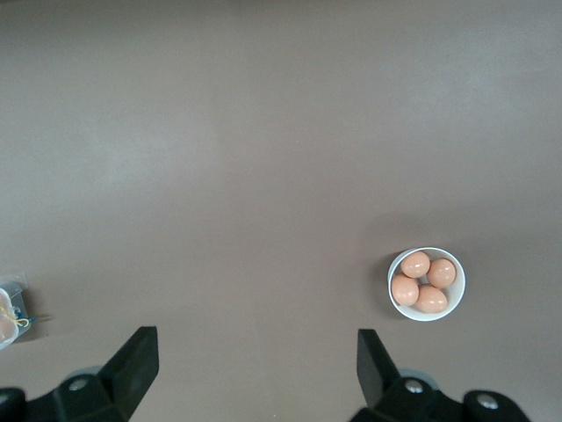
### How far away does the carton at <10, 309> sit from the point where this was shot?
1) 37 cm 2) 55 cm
2

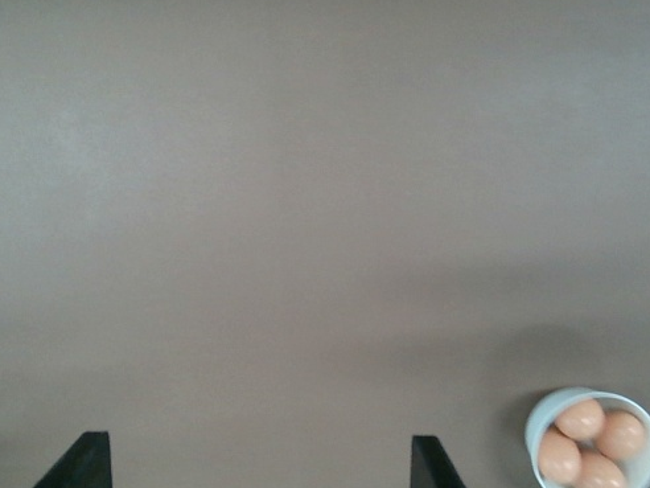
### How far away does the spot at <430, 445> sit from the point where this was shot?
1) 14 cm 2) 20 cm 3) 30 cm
1

